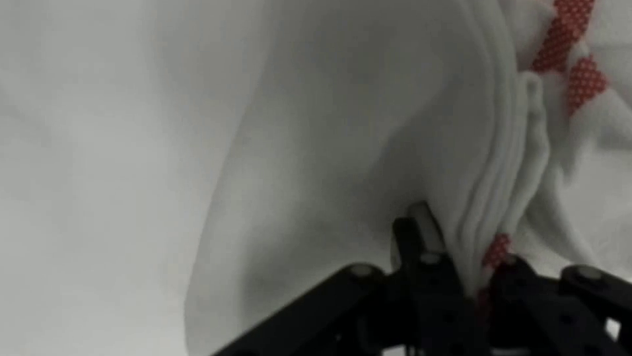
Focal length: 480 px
3D dist the white cloth located at column 348, row 125 to the white table located at column 44, row 317: 17.4cm
the white cloth located at column 348, row 125 observed depth: 17.1cm
pixel column 188, row 167 observed depth: 18.2cm
